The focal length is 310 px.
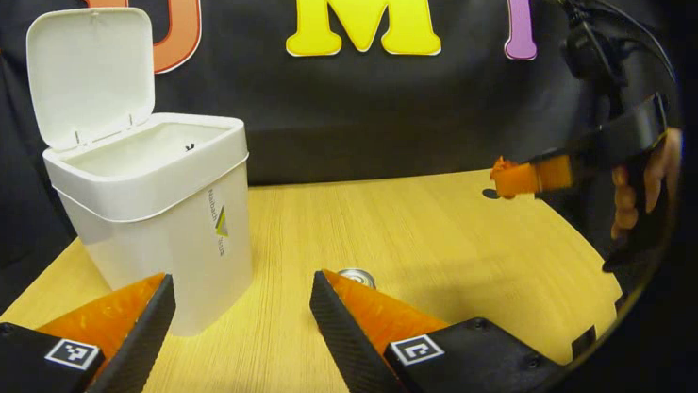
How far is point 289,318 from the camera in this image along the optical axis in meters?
0.387

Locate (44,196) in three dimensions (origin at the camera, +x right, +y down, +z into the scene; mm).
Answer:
(-793, 42, 502)

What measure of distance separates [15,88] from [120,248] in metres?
0.682

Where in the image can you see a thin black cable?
(657, 45)

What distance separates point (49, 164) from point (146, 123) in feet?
0.557

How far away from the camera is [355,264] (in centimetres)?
50.1

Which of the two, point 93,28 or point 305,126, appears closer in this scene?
point 93,28

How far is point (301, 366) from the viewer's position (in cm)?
31.9

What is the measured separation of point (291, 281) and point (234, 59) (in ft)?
1.552

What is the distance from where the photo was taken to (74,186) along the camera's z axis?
0.600 feet

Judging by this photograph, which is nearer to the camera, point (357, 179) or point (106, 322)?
point (106, 322)

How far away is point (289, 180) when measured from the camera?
71.9 centimetres

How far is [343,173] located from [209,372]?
0.569 m

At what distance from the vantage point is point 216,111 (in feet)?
1.765

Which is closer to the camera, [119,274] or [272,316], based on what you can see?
[119,274]

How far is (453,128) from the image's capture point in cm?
70.9

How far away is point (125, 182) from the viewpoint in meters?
0.177

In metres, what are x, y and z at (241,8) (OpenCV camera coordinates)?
(-0.179, -0.410, 0.447)
